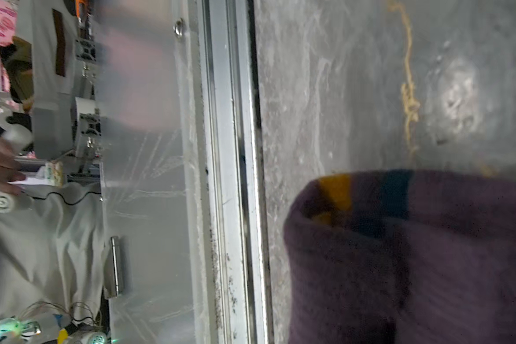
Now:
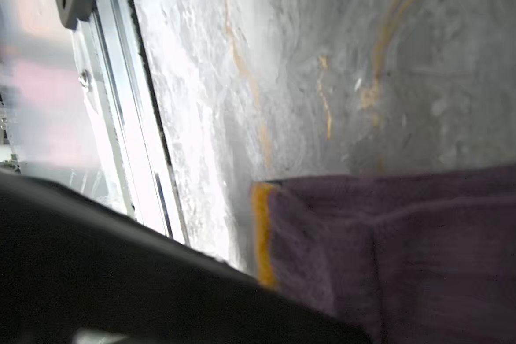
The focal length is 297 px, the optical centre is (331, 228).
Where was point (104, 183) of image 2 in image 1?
[180, 142]
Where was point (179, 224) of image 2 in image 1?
[258, 197]
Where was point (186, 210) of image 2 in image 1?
[270, 182]
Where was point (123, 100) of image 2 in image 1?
[217, 52]
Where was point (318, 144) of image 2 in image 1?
[510, 108]
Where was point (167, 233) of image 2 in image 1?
[241, 206]
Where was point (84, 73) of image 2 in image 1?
[179, 22]
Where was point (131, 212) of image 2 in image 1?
[204, 176]
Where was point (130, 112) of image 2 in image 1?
[222, 66]
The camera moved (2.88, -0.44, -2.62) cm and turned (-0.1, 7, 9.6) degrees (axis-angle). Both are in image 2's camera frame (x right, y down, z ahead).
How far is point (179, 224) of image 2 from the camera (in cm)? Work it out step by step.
In image 1: (258, 197)
Lens distortion: small
Without the rotation = (258, 197) rotated by (0.1, -7, -9.6) degrees = (214, 211)
Shift in x = 214 - 179 = 35 px
Pixels from centre = 214 - 331 = -117 px
Depth = (focal length * move right - pixels from centre * move ahead) / shift = (297 * 2.88 - (-117) * (-2.62)) / 35 = (855.36 - 306.54) / 35 = 548.82 / 35 = 15.7 cm
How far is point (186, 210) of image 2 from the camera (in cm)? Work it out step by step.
In image 1: (270, 182)
Lens distortion: small
Without the rotation = (270, 182) rotated by (0.1, -7, -9.6) degrees = (224, 194)
Shift in x = 224 - 186 = 38 px
Pixels from centre = 224 - 331 = -107 px
Depth = (focal length * move right - pixels from centre * move ahead) / shift = (297 * 2.88 - (-107) * (-2.62)) / 38 = (855.36 - 280.34) / 38 = 575.02 / 38 = 15.1 cm
